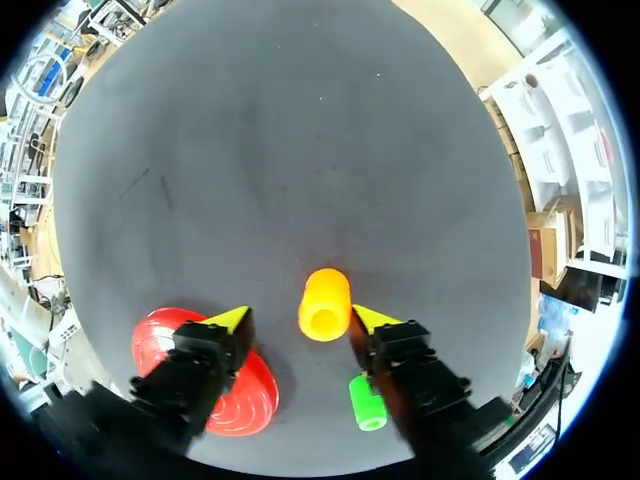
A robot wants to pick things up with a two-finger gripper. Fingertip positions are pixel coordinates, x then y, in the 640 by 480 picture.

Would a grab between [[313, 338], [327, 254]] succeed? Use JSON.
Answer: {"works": true}

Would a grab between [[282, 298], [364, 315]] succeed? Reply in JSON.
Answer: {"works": true}

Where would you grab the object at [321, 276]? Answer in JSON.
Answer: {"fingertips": [[286, 300], [368, 294]]}

